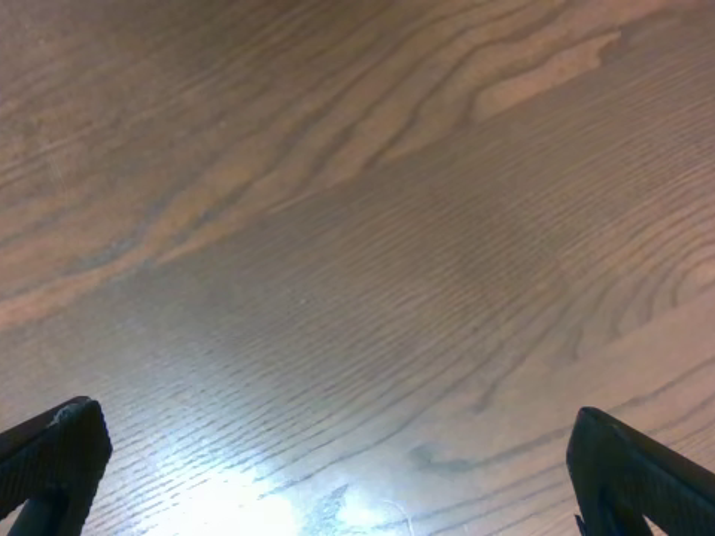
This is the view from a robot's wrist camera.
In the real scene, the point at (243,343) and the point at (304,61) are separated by 17.8 centimetres, point to point.
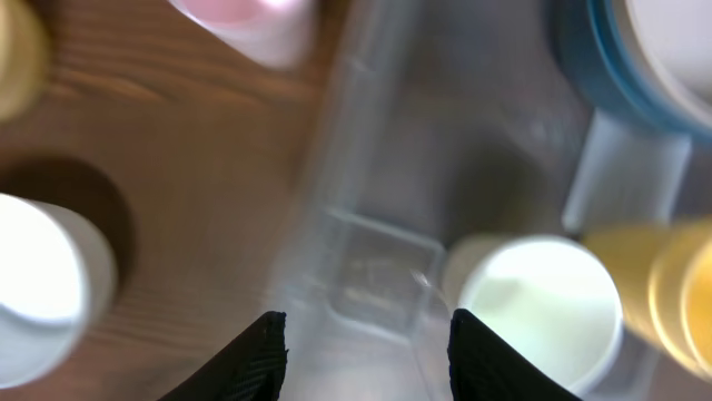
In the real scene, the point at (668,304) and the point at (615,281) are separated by 4.0 centimetres, point to point.
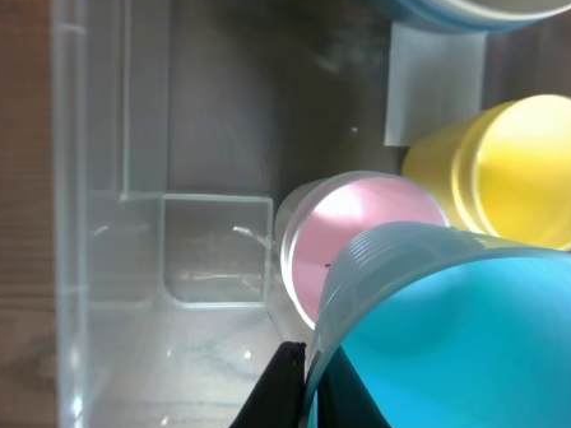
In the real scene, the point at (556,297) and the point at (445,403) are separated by 4.7 centimetres, point to point.
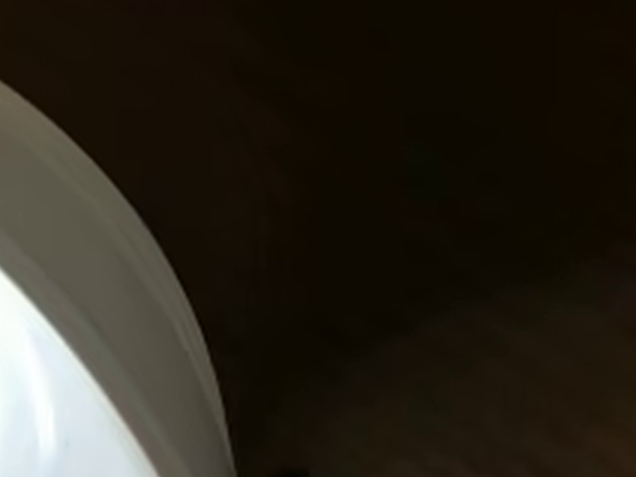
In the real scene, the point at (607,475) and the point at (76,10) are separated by 7.7 centimetres, point to point.
